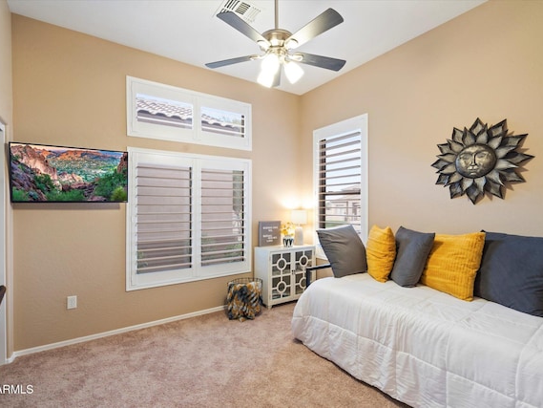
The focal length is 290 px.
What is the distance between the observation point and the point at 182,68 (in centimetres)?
354

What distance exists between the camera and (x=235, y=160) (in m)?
3.91

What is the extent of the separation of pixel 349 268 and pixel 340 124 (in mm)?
1979

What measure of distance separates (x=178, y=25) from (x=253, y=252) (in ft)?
9.15

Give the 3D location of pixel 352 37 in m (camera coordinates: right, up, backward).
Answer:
(0.85, 1.74, -3.04)

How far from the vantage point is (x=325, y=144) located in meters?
4.22

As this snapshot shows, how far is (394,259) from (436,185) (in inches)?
33.8

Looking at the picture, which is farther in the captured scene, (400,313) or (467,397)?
(400,313)

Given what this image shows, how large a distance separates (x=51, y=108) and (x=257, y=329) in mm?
3053

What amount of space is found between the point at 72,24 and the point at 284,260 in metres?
3.47

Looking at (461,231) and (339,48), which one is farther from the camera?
(339,48)

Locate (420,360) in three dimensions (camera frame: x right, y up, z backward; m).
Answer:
(0.96, -1.01, -1.88)

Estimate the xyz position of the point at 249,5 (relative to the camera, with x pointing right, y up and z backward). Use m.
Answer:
(-0.19, 1.72, -2.51)

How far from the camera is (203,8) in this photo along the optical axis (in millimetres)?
2571

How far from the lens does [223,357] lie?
259cm

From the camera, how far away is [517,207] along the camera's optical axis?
7.76 feet

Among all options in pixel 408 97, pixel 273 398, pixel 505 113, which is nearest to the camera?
pixel 273 398

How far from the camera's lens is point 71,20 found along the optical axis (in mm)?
2750

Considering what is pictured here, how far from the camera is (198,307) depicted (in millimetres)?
3633

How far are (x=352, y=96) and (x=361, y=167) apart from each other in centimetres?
95

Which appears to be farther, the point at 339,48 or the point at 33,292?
the point at 339,48

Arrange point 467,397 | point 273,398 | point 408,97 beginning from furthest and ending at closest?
1. point 408,97
2. point 273,398
3. point 467,397

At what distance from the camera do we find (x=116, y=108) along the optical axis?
313 centimetres
